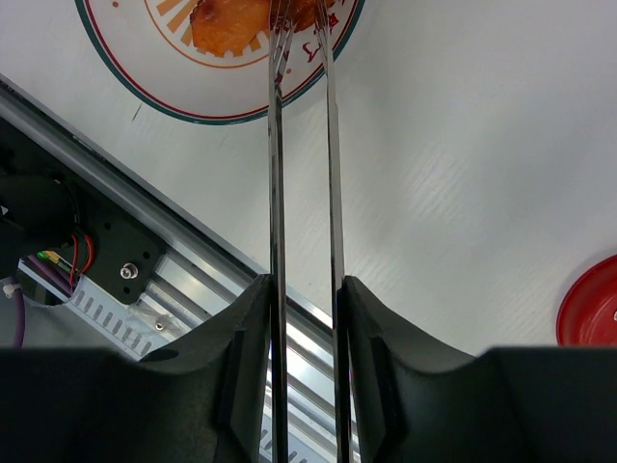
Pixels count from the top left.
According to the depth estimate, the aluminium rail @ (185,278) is 315 millimetres from the camera.
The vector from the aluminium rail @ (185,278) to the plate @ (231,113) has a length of 143 millimetres.
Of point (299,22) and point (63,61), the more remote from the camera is point (63,61).
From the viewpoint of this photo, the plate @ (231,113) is 252 millimetres away.
